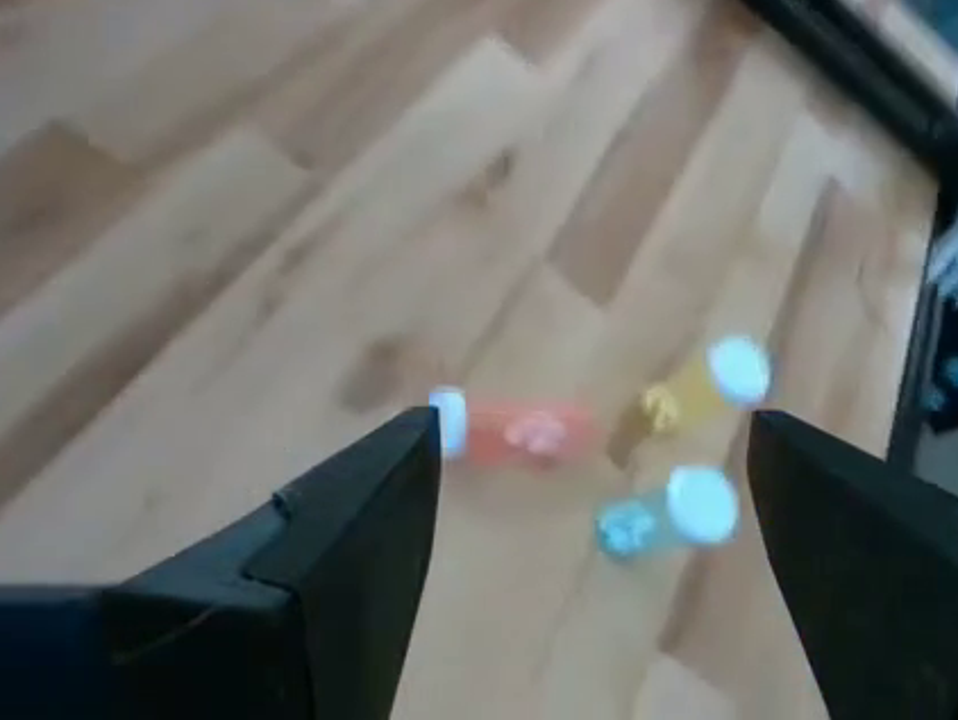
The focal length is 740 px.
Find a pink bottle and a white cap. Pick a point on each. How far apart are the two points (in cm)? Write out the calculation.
Pink bottle: at (496, 432), depth ≈ 30.5 cm
White cap: at (702, 500), depth ≈ 26.3 cm
Difference across the image ≈ 7.9 cm
Depth difference = 30.5 - 26.3 = 4.2 cm
Straight-line distance = √(difference across the image² + depth difference²) = √(7.9² + 4.2²) = 8.9 cm
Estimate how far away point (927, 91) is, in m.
0.562
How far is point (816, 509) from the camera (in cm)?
8.6
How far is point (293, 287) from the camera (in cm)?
28.9
